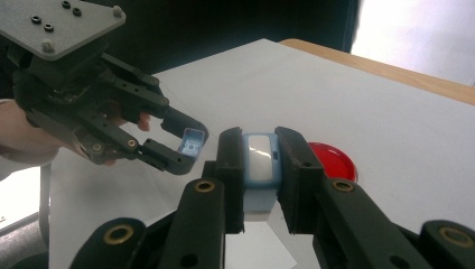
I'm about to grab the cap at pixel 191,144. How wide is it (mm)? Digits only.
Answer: 16
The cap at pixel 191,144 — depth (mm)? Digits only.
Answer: 193
